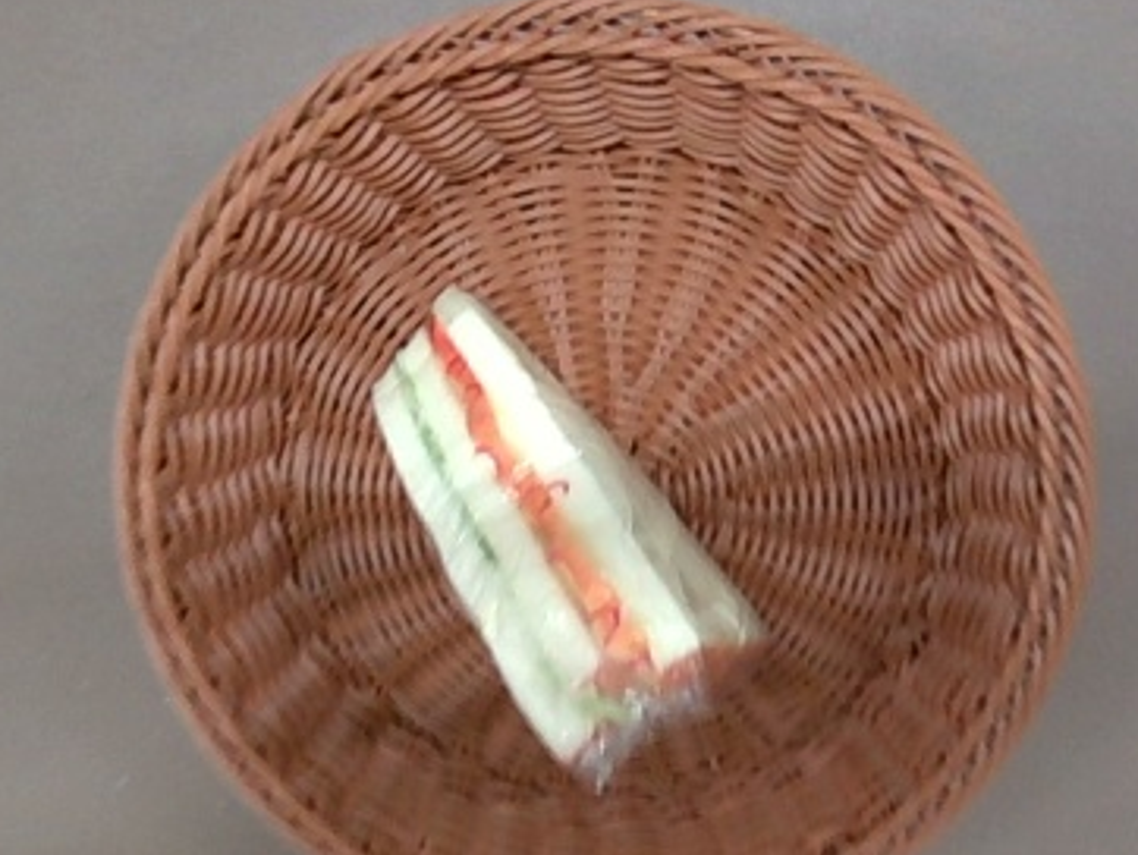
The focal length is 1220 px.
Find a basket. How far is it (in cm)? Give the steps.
Location: (749, 388)
Edges: (261, 131), (948, 818)
Apparent size = sqrt((948 - 261)^2 + (818 - 131)^2) = 972 px
Actual size: about 28.9 cm
Depth = focal length * actual size / apparent size = 1220 * 28.9 / 972 = 36.3 cm
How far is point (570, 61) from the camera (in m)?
0.338
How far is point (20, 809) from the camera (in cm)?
44.9
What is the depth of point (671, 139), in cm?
37.4
